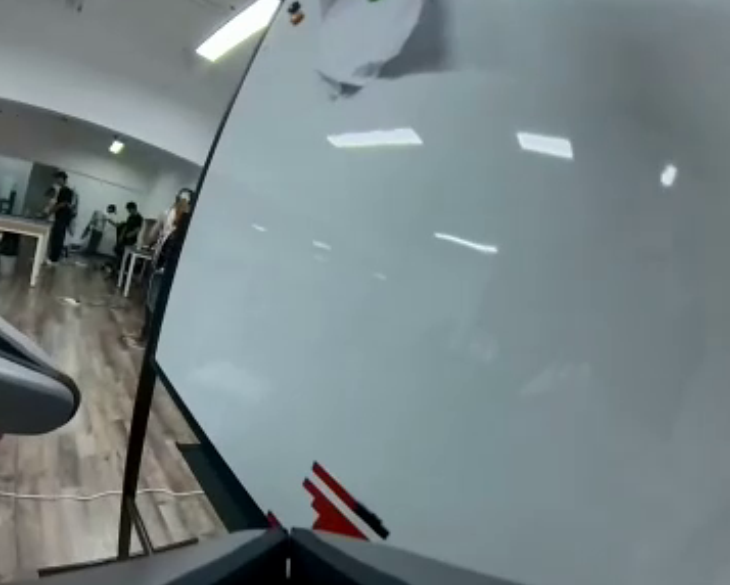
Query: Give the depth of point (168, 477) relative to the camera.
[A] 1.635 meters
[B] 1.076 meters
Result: B
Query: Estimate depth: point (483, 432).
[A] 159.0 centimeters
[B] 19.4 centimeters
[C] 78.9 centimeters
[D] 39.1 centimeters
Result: B
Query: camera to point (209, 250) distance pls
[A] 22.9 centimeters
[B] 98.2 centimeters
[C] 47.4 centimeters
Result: C
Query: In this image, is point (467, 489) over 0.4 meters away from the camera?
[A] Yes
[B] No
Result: B
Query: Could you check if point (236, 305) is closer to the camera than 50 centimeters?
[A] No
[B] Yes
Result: B
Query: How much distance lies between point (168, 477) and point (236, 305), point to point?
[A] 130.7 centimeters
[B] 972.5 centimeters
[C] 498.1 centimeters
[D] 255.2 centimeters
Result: A
